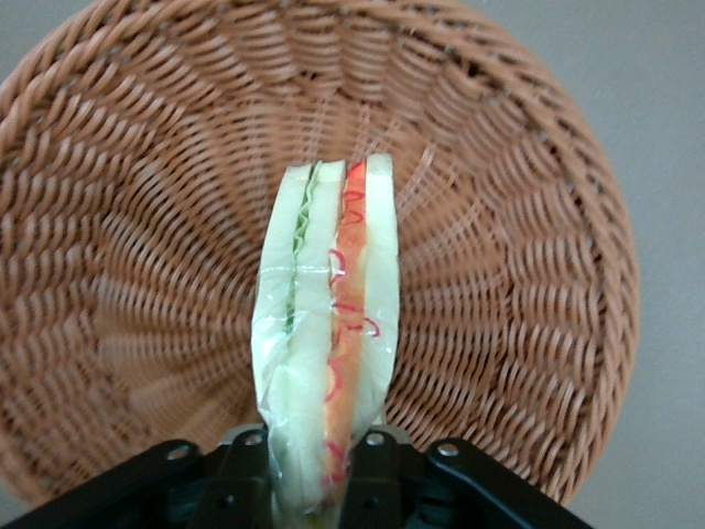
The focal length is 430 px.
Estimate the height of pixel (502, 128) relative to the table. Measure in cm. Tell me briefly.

It's 3.8 centimeters up.

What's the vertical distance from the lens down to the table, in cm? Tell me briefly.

The camera is at 22.4 centimeters.

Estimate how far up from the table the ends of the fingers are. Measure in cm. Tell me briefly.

The tips are 7.2 centimeters up.

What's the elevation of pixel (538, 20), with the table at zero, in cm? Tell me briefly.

It's 0.0 centimeters up.

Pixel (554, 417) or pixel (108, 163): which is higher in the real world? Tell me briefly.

Pixel (554, 417) is higher.

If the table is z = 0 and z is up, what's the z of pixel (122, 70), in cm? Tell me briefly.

Its height is 4.3 centimeters.

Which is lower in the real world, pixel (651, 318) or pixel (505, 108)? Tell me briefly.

Pixel (651, 318) is lower.

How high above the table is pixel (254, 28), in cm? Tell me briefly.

Its height is 3.9 centimeters.

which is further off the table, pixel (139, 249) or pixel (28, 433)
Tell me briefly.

Pixel (28, 433) is higher.

